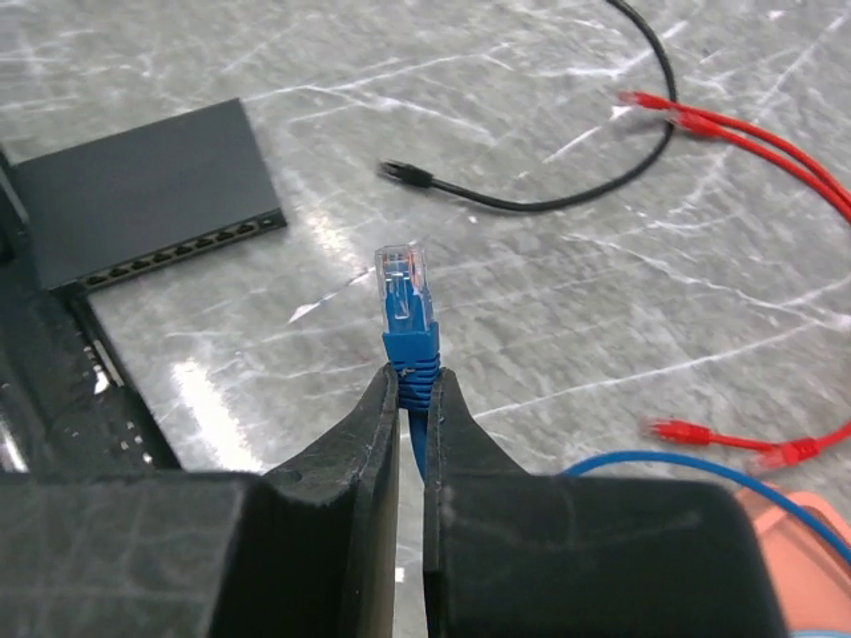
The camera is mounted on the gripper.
Going straight from the flat black switch at [140, 190] to the plug at [404, 303] covers 12.1 inches.
